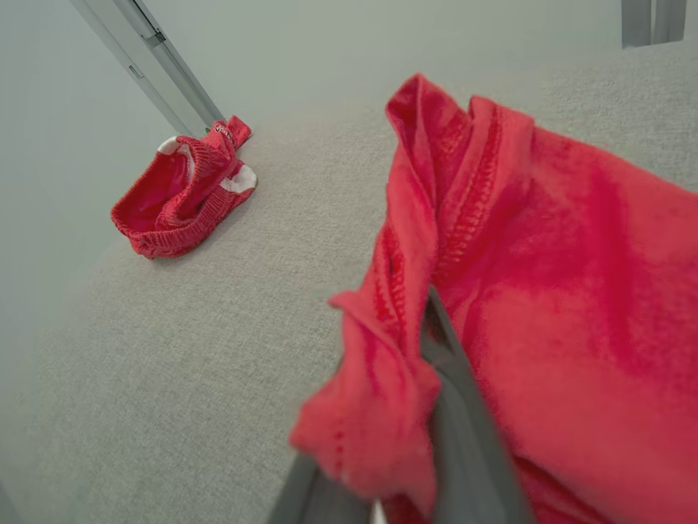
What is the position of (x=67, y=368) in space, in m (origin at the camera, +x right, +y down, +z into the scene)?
(-0.229, 0.087, 0.337)

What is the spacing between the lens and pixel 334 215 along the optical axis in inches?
11.27

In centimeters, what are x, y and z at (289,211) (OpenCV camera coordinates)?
(-4.7, -4.0, 32.1)

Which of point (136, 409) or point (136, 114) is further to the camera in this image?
point (136, 114)

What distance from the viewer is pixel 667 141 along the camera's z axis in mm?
192

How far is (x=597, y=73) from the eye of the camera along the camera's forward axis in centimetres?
27.6

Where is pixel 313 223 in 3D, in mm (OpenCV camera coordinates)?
(-25, -28, 292)

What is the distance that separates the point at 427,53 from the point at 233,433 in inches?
27.70

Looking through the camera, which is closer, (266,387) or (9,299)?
(266,387)

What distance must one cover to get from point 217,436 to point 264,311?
0.244ft

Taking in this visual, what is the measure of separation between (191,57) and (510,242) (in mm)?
1143

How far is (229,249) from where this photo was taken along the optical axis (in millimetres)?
324

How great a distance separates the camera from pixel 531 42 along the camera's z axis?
586 mm

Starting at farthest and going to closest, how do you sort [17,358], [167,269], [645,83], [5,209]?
[5,209] > [17,358] > [167,269] > [645,83]

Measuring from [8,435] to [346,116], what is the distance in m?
0.41

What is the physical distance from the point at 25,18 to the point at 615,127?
1112 millimetres

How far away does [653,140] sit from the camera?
7.79 inches

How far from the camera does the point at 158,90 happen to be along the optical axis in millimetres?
1053

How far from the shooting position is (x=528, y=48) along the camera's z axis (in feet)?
1.95

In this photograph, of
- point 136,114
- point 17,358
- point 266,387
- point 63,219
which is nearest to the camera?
point 266,387

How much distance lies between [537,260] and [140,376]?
0.27m

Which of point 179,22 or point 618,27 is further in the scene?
point 179,22

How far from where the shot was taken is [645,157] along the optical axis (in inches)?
7.49
